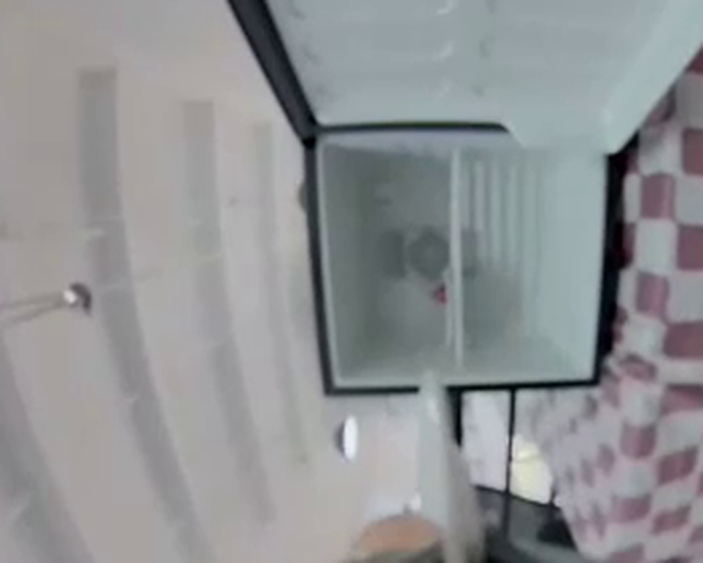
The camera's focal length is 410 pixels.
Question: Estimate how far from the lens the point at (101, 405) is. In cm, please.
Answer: 309.2cm.

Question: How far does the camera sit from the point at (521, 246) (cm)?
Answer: 74.6cm.

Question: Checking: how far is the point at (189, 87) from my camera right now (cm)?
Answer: 361.3cm.

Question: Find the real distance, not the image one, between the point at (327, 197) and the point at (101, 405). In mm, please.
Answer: 3356mm.

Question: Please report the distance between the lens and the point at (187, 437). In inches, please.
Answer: 155.8in.

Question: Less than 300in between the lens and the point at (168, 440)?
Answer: Yes.

